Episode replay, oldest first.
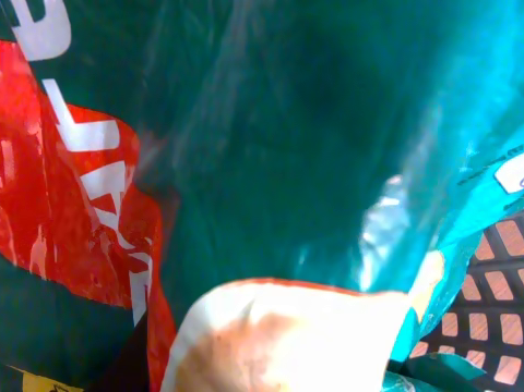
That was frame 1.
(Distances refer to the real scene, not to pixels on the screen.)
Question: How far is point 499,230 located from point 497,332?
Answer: 8.0 cm.

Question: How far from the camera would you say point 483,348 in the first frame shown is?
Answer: 28.5 cm.

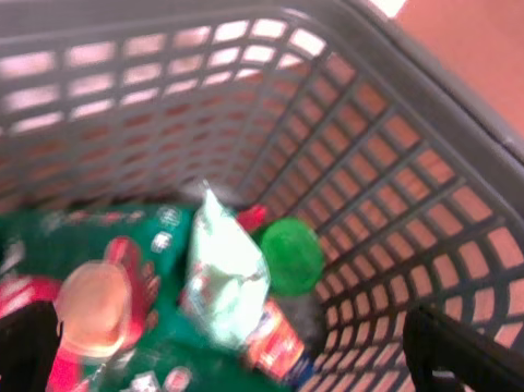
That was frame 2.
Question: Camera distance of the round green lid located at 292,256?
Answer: 30.9 cm.

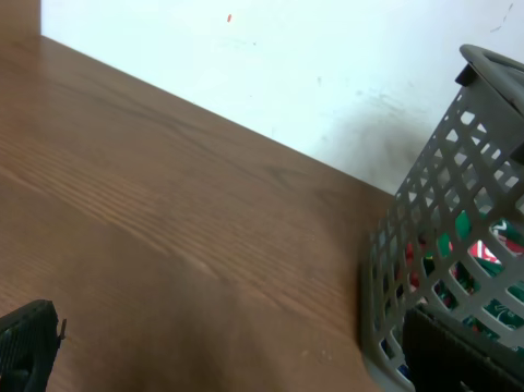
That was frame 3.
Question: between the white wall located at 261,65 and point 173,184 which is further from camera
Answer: The white wall located at 261,65.

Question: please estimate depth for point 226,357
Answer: 32.8 cm.

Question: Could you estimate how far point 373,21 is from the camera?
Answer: 53.6 cm.

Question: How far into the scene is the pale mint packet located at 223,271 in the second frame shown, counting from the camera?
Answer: 25.8 cm.

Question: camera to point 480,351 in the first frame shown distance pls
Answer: 28.5 cm.

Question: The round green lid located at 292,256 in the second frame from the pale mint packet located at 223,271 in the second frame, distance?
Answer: 7.4 cm.

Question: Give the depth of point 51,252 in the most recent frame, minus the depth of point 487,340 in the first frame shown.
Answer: 4.9 cm.

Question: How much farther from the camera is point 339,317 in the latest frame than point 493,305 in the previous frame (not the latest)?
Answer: 17.6 cm.

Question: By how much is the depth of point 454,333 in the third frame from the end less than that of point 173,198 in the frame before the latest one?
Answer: 8.6 cm.

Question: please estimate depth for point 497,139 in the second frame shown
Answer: 24.1 cm.

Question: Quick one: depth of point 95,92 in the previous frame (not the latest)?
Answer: 22.5 cm.

